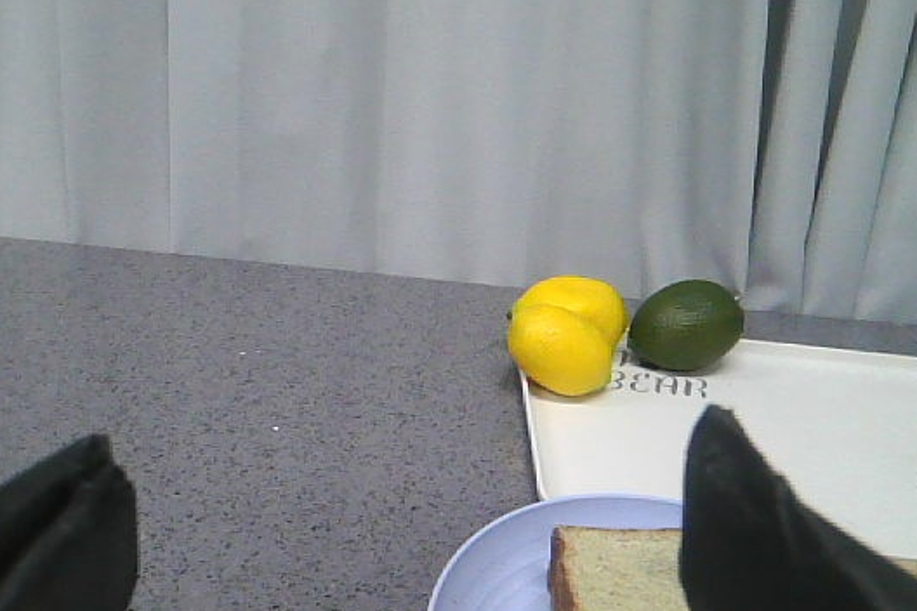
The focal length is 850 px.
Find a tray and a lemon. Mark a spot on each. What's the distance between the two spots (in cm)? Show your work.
Tray: at (836, 417), depth ≈ 62.0 cm
Lemon: at (558, 348), depth ≈ 57.3 cm
Gap in the image plane ≈ 21.3 cm
Depth gap = 62.0 − 57.3 = 4.7 cm
Distance = √(gap in the image plane² + depth gap²) = √(21.3² + 4.7²) = 21.8 cm
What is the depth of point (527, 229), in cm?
76.8
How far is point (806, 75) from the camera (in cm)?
68.8
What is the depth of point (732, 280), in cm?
76.9
